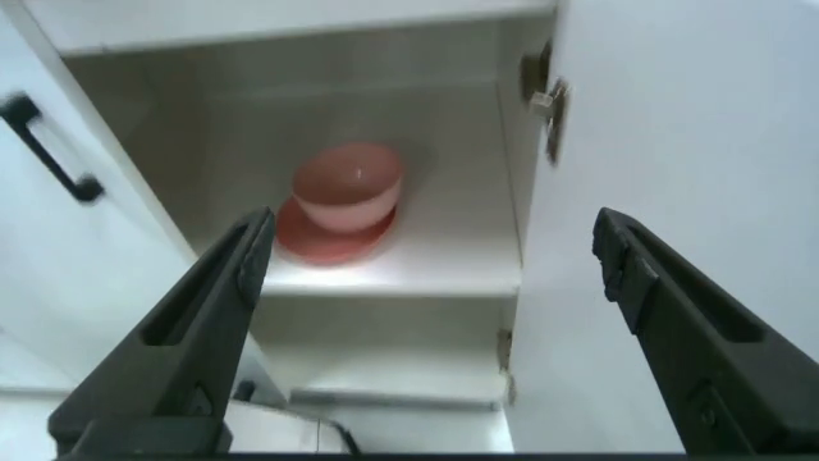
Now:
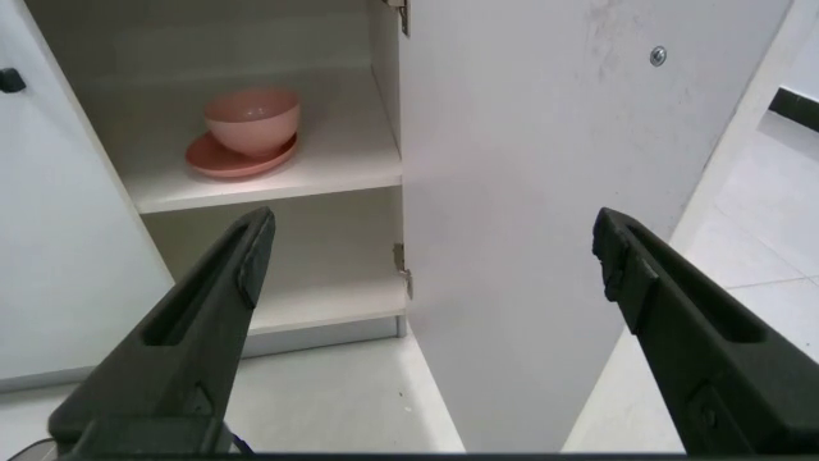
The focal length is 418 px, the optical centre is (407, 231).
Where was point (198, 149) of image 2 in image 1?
[289, 213]
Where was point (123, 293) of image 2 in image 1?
hidden
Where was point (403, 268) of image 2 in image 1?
[508, 365]
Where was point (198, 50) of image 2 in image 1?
[303, 66]
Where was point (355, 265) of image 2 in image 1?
[452, 329]
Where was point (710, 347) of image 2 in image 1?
on the gripper
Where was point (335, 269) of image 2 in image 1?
[430, 330]
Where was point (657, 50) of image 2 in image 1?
out of view
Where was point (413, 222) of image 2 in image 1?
[529, 349]
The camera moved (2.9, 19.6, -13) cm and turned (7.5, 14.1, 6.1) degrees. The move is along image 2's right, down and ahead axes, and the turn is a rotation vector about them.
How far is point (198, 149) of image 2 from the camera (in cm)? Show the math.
In image 1: (289, 213)
Lens distortion: small
With the camera's turn undone = (289, 213) rotated by (-7.5, -14.1, -6.1) degrees = (168, 289)
Shift in y = 289 - 149 = 140 px
Pixels from centre = 289 - 231 = 58 px
Depth = (focal length * move down - pixels from centre * move ahead) / shift = (418 * 19.6 - 58 * (-13)) / 140 = (8192.8 - (-754)) / 140 = 8946.8 / 140 = 63.9 cm
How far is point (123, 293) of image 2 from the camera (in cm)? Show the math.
In image 1: hidden, so can't triangulate
Estimated depth ~ 62.1 cm
